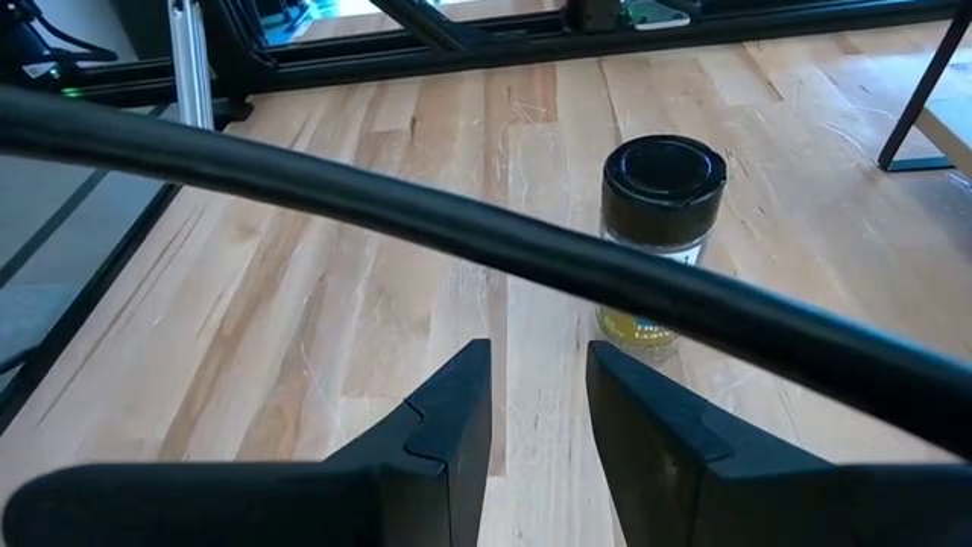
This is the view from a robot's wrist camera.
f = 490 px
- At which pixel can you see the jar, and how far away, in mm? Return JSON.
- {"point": [664, 228], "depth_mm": 174}
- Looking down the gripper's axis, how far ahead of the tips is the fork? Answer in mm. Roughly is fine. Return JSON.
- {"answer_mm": null}
